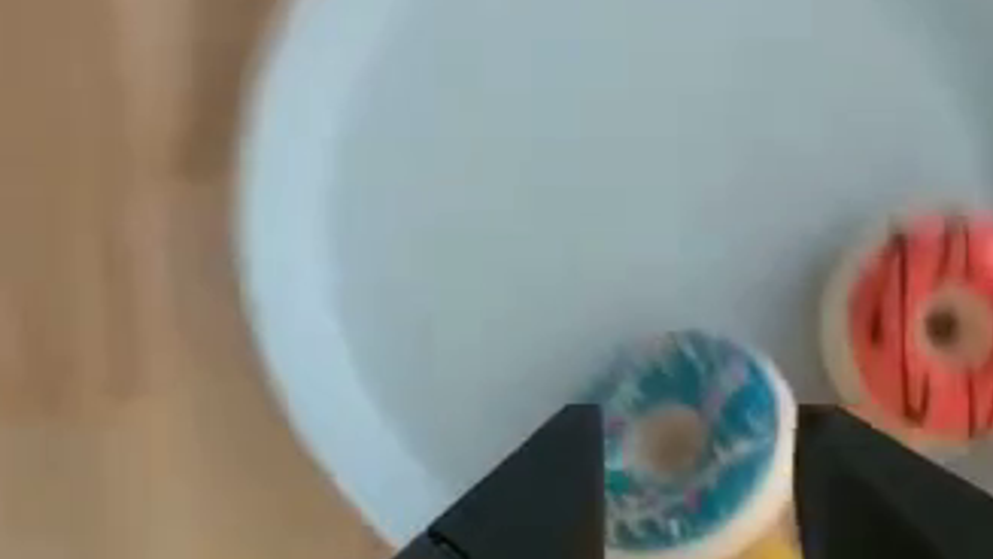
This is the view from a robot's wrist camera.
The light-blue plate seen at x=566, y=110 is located thirteen centimetres from the end effector's fingertips.
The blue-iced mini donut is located eight centimetres from the end effector's fingertips.
